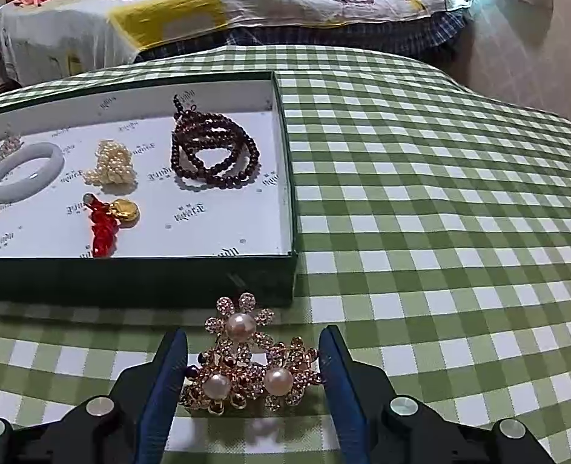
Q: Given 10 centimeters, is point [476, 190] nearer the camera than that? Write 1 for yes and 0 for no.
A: 0
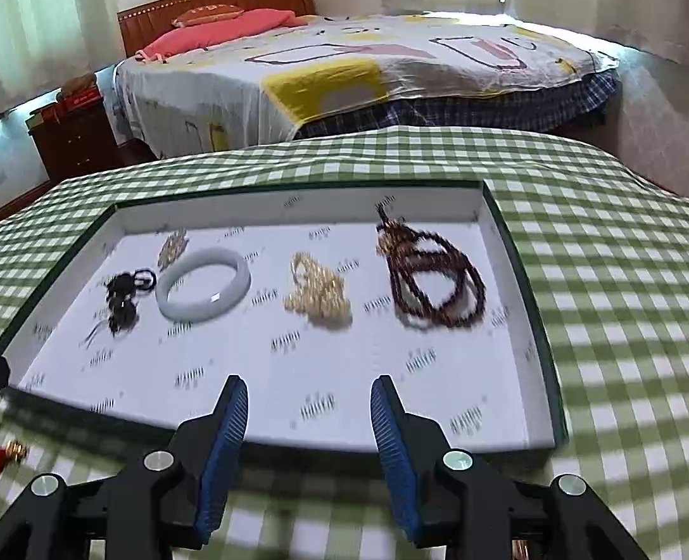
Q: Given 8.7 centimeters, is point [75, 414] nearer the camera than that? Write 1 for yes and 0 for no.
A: 0
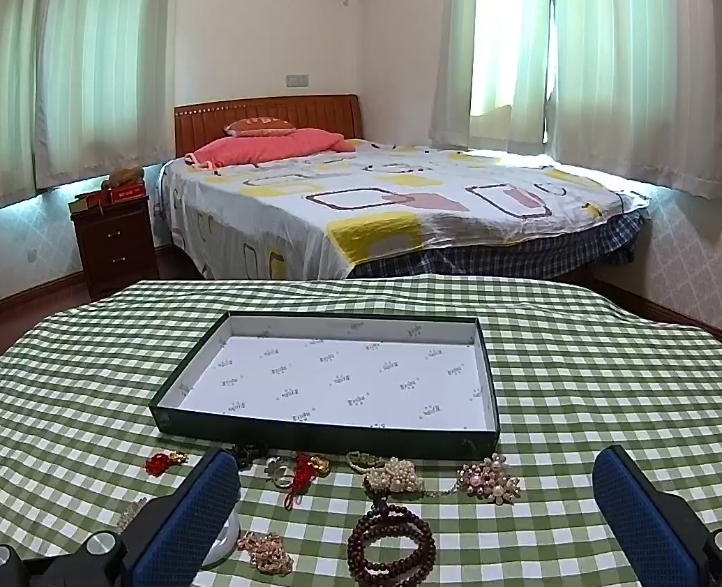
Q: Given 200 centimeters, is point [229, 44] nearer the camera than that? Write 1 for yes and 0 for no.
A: 0
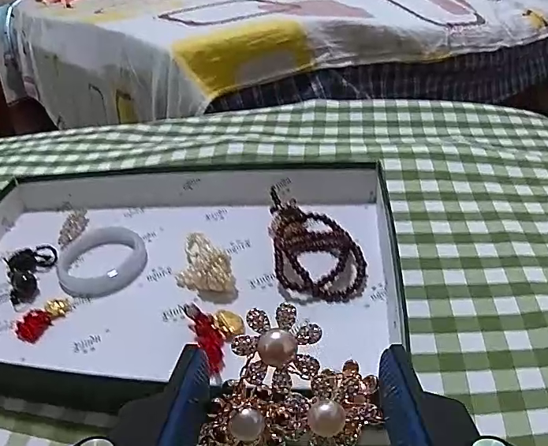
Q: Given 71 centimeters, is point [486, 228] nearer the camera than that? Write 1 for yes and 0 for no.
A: 1
